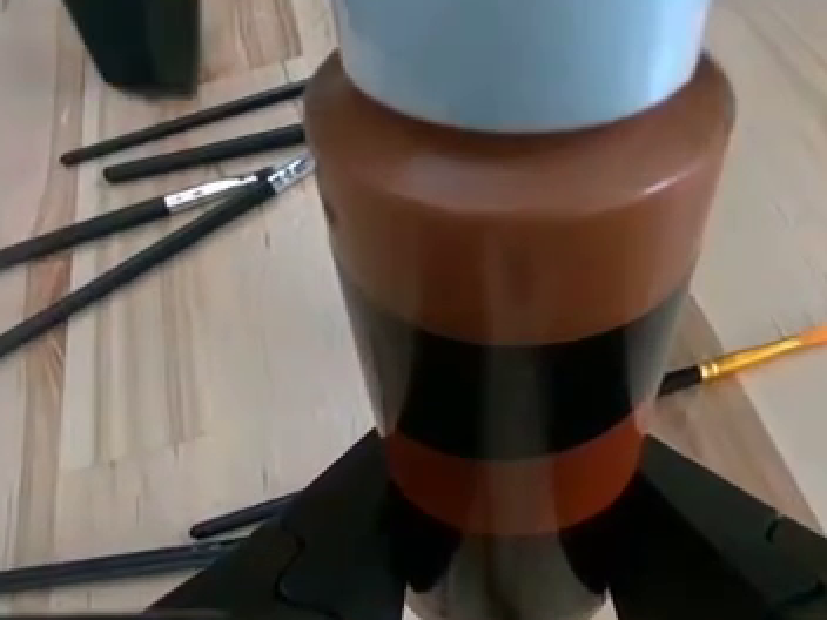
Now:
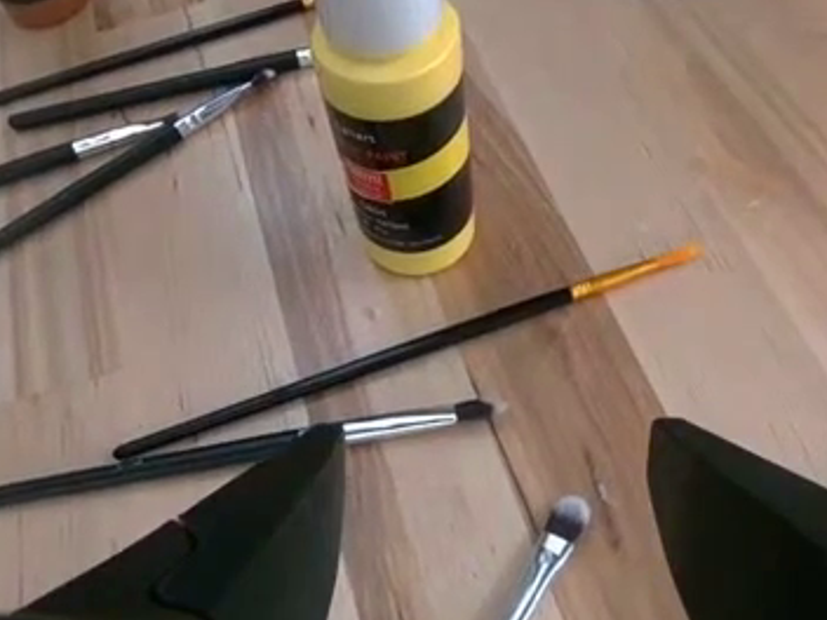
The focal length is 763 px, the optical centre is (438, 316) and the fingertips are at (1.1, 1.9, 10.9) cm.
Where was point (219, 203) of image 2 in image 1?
[312, 260]
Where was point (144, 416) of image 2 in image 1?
[224, 493]
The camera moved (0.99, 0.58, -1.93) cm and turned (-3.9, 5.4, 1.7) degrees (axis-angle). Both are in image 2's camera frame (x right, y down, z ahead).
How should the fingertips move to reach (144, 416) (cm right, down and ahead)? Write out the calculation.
In image 1: (224, 493)
Lens distortion: small
With the camera's turn undone = (224, 493) rotated by (3.9, -5.4, -1.7) degrees = (152, 451)
Parallax in y = 451 - 416 = 35 px
Pixels from centre = 451 - 316 = 135 px
Depth = (focal length * move down - pixels from centre * move ahead) / parallax = (763 * 0.58 - 135 * (-1.93)) / 35 = (442.54 - (-260.55)) / 35 = 703.09 / 35 = 20.1 cm
Right of the camera = (x - centre x) * depth / focal length = (144 - 438) * 20.1 / 763 = -7.7 cm
Down from the camera = (y - centre y) * depth / focal length = (416 - 316) * 20.1 / 763 = 2.6 cm
From the fingertips = (right, down, depth) - fingertips = (-7.7, 2.6, 20.1) - (1.1, 1.9, 10.9) = (-8.8, 0.7, 9.2) cm
If I closed now, would that point be between the fingertips? no
